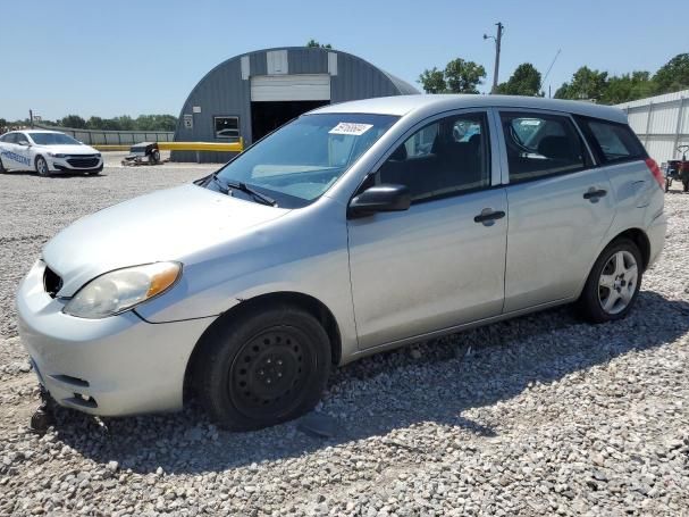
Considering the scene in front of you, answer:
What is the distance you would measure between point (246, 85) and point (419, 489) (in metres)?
28.6

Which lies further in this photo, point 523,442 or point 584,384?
point 584,384

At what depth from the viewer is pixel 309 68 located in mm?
27862

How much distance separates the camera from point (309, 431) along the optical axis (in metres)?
2.96

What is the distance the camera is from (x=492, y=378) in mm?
3598

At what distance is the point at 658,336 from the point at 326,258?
294 cm

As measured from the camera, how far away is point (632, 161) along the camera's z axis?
4409 millimetres

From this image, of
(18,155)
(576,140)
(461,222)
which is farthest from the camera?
(18,155)

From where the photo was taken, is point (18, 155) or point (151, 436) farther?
point (18, 155)

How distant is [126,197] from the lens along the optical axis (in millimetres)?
12762

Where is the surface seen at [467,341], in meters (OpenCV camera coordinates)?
(0.93, 0.63, 4.14)

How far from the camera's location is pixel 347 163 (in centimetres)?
328

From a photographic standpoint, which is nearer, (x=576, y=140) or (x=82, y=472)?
(x=82, y=472)

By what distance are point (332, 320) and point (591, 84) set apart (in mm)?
83561

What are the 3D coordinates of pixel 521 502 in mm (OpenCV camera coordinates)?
(786, 1083, 2421)

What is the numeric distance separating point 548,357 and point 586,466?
132 centimetres

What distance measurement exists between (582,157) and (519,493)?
8.74 feet

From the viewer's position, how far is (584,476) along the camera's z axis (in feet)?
8.53

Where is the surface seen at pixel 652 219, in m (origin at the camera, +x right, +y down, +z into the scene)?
(2.52, -0.32, 4.50)

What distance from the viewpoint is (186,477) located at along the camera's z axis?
8.45ft

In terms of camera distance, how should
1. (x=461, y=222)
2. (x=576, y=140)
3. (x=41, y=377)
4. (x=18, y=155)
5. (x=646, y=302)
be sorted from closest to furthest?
(x=41, y=377) → (x=461, y=222) → (x=576, y=140) → (x=646, y=302) → (x=18, y=155)

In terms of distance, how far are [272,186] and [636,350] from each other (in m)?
2.88

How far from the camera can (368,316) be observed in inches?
124
